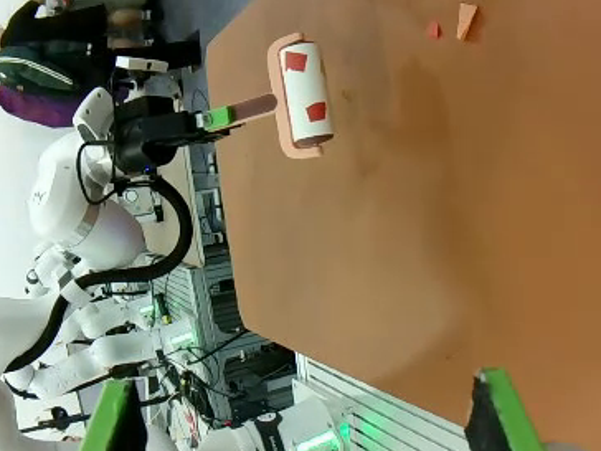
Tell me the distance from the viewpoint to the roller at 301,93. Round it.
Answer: It's roughly 61 centimetres from the lens.
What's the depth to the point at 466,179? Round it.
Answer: It's about 54 centimetres away.
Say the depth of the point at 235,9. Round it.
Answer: The camera is 308 centimetres from the point at 235,9.
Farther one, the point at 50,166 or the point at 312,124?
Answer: The point at 50,166 is farther.
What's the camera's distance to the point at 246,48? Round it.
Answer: I'd estimate 100 centimetres.
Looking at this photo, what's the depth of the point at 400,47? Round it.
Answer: Estimated at 60 centimetres.
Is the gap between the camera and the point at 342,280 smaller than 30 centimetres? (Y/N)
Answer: N
